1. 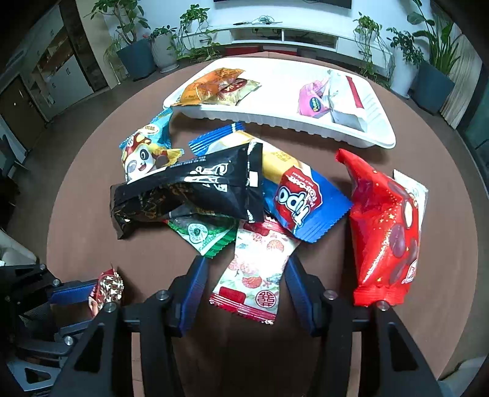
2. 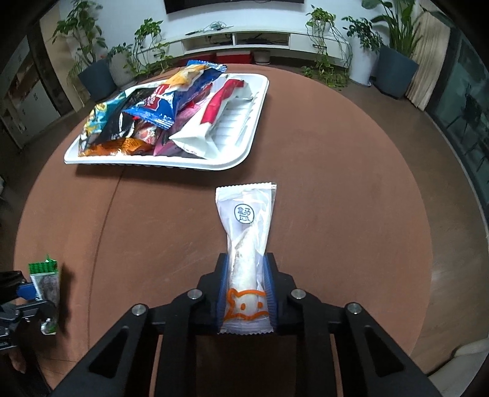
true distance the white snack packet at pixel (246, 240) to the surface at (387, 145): 0.223 metres
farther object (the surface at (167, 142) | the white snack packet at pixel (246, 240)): the surface at (167, 142)
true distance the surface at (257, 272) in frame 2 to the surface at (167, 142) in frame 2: 0.128 metres
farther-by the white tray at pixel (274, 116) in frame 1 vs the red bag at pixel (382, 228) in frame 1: 0.076 metres
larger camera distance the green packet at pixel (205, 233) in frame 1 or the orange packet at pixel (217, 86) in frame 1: the orange packet
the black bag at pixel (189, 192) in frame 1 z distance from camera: 0.107 metres
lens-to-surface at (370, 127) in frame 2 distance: 0.199 metres
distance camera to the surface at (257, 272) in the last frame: 0.108 metres
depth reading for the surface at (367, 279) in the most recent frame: 0.111 metres
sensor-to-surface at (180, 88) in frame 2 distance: 0.144 metres
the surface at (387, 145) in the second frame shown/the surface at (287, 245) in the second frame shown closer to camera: the surface at (287, 245) in the second frame shown
